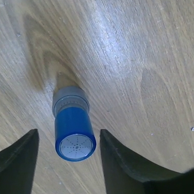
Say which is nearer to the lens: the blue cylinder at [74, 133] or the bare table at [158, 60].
blue cylinder
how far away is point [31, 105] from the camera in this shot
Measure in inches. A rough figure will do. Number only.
7
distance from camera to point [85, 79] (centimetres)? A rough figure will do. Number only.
18
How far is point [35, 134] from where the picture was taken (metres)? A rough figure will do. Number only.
0.13
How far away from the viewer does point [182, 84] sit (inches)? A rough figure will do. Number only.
8
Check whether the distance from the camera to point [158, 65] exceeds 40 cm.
No
